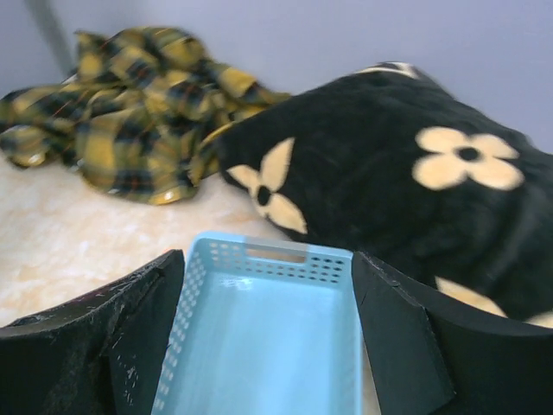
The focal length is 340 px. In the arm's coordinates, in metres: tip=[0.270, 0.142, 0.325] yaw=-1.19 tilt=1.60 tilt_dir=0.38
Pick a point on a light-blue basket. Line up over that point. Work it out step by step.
Light-blue basket: at (265, 339)
Where the gripper would land: (266, 409)
Gap right in the picture ≈ -0.003 m
Gap up in the picture ≈ 0.079 m
Picture right, in the arm's axes = (cos(yaw), sin(yaw)) = (cos(-1.19), sin(-1.19)) = (0.372, -0.928)
Picture up, in the arm's axes = (-sin(yaw), cos(yaw)) = (0.928, 0.372)
Move = gap right × picture right + gap up × picture up = -0.003 × (0.372, -0.928) + 0.079 × (0.928, 0.372) = (0.072, 0.032) m
Goal = tip + move = (0.270, 0.142) + (0.072, 0.032) = (0.342, 0.174) m
Length of the move = √(0.072² + 0.032²) = 0.079 m
Lined up already (within 0.02 m)? 0.079 ≥ 0.02, so no
